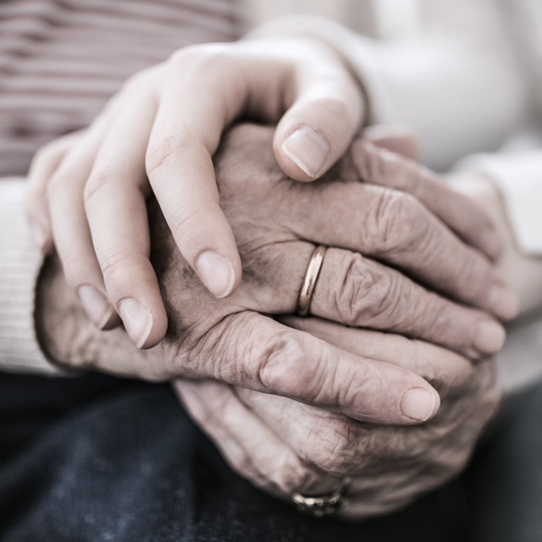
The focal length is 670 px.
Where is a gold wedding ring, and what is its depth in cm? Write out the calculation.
Location: (311, 280)
Opposite edges: (300, 315), (321, 244)
Apparent size = sqrt((321 - 300)^2 + (315 - 244)^2) = 74 px
Real size: about 2.1 cm
Depth = focal length * real size / apparent size = 670 * 2.1 / 74 = 19.0 cm
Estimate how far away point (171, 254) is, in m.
0.190
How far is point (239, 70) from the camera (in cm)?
20.8
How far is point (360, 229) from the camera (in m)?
0.195
